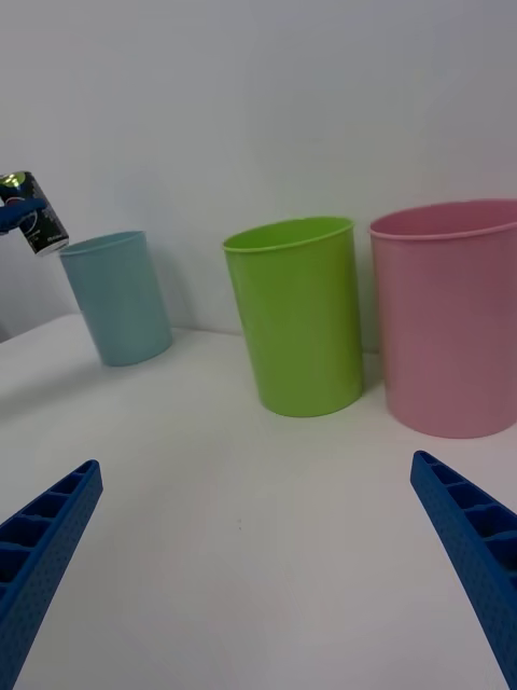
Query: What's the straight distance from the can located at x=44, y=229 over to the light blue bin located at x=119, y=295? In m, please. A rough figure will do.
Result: 0.19
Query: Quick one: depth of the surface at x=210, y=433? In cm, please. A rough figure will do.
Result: 54
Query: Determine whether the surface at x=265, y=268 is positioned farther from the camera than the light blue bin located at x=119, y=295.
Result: No
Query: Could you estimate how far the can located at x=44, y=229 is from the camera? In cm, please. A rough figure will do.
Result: 52
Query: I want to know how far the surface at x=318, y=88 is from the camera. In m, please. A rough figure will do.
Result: 0.49
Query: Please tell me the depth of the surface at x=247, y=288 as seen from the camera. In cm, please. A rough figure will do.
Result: 47
